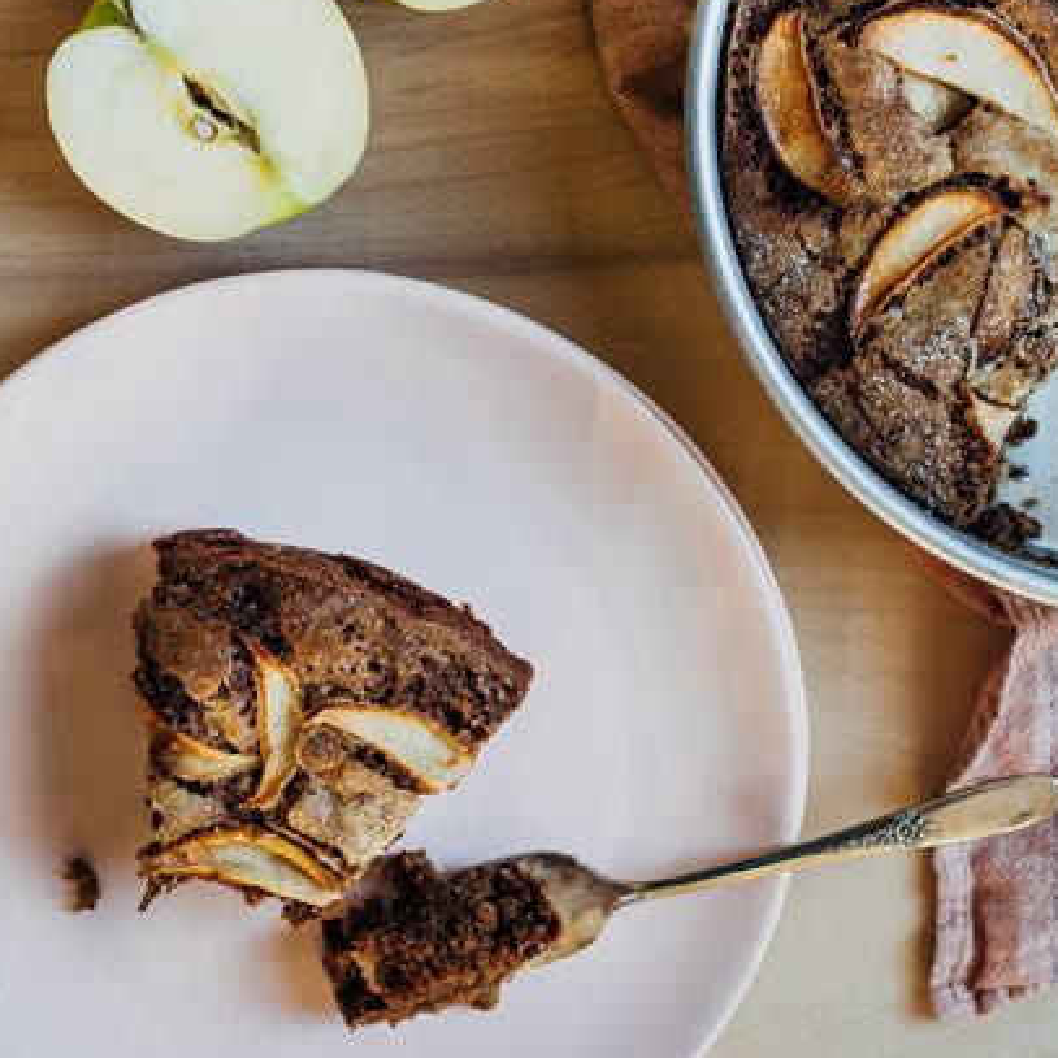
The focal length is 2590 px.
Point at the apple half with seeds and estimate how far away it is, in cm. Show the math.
Position in the image: (211, 87)
Edge pixels: (50, 110), (362, 66)
Apparent size = sqrt((362 - 50)^2 + (110 - 66)^2) = 315 px
Actual size: about 7.0 cm
Distance from the camera = focal length * actual size / apparent size = 2590 * 7.0 / 315 = 57.6 cm
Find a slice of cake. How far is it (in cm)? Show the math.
Position in the image: (302, 713)
Edge pixels: (141, 853), (464, 609)
Apparent size = sqrt((464 - 141)^2 + (853 - 609)^2) = 405 px
Actual size: about 9.0 cm
Distance from the camera = focal length * actual size / apparent size = 2590 * 9.0 / 405 = 57.6 cm
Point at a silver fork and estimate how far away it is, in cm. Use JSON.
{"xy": [853, 843], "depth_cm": 60.9}
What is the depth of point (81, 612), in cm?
61.5
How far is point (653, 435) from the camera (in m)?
0.603
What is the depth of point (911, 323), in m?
0.559
